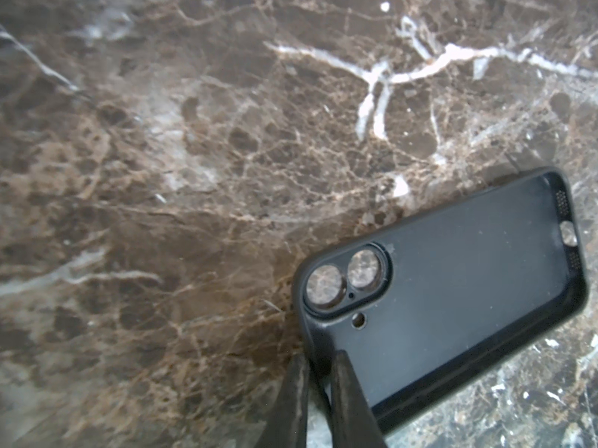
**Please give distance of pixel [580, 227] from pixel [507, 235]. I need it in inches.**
2.4 in

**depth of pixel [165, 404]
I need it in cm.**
8.9 cm

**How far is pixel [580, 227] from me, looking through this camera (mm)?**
130 mm

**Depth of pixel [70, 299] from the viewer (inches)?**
3.3 in

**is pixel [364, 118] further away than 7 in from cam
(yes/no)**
No

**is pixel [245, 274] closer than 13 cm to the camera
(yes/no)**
Yes

